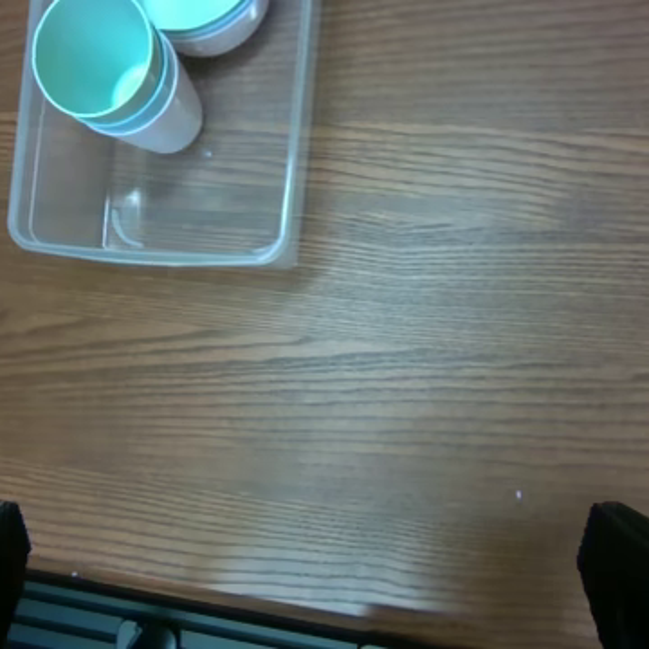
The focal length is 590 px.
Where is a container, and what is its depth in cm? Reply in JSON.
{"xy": [116, 204], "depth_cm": 46.8}
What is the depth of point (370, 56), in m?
0.436
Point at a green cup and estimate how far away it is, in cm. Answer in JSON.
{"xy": [96, 53], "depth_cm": 37.3}
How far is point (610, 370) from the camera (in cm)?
39.4
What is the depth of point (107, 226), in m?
0.466
